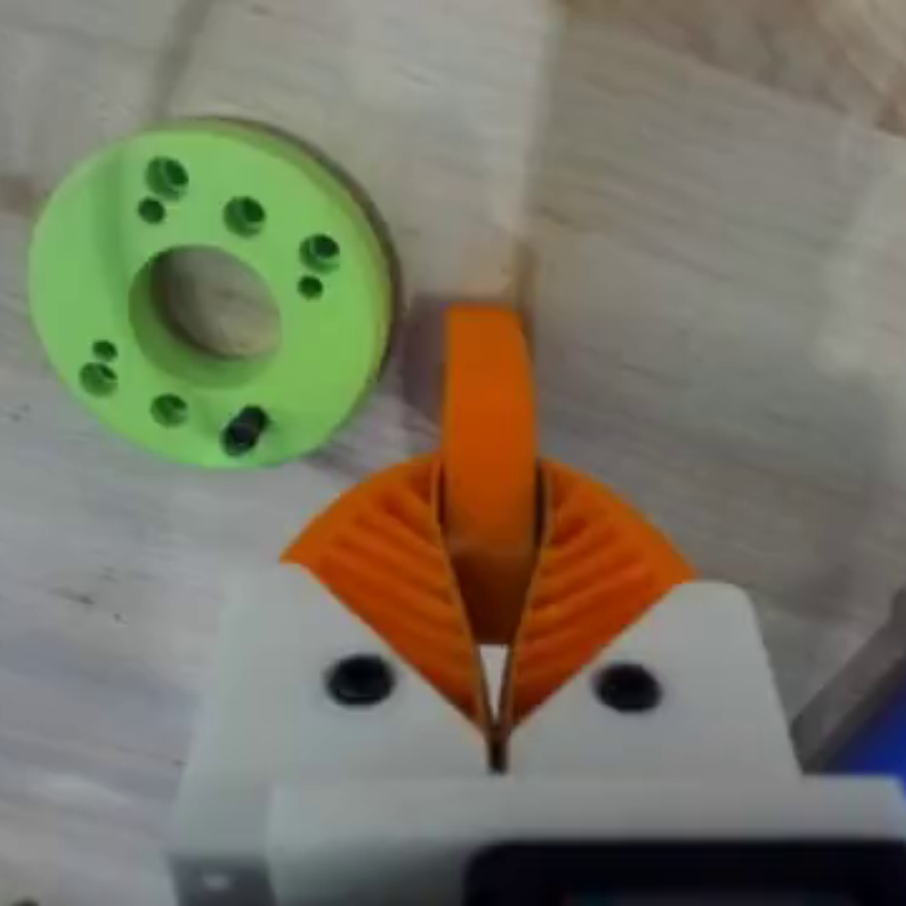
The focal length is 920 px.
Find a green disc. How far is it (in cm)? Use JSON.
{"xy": [205, 184], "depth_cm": 20.9}
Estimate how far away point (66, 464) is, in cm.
27.0
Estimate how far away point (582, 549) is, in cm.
17.2
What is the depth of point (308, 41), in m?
0.21
